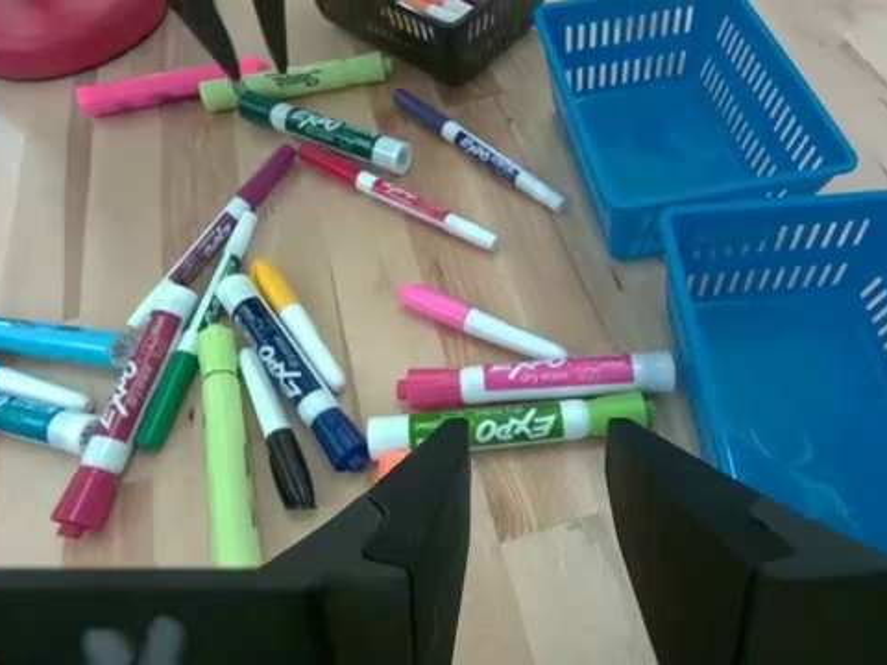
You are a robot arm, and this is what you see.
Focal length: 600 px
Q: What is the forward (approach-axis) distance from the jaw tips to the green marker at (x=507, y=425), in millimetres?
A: 125 mm
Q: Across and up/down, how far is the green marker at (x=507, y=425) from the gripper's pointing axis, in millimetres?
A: 1 mm left / 66 mm down
